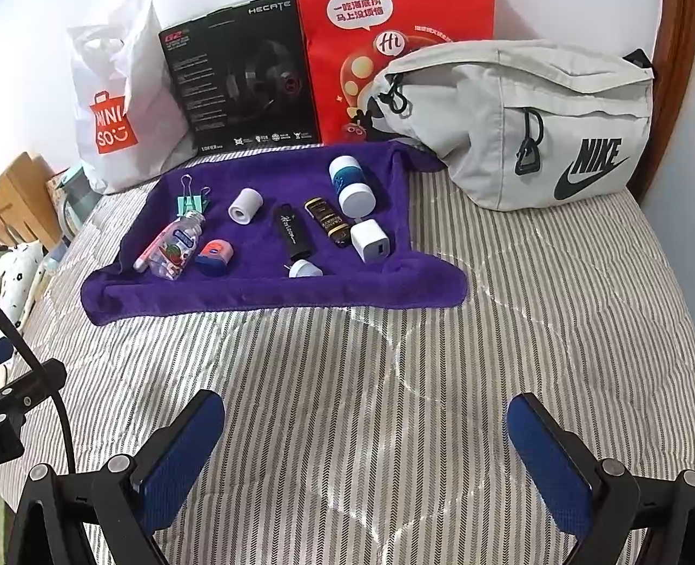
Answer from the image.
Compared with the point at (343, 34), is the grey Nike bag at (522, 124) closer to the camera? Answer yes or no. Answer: Yes.
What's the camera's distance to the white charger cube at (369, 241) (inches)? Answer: About 11.4 inches.
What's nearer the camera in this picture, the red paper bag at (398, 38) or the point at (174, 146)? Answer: The red paper bag at (398, 38).
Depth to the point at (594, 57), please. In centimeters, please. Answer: About 25.6 centimeters.
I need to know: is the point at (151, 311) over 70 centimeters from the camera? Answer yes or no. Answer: No.
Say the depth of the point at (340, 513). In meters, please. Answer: About 0.186 meters.
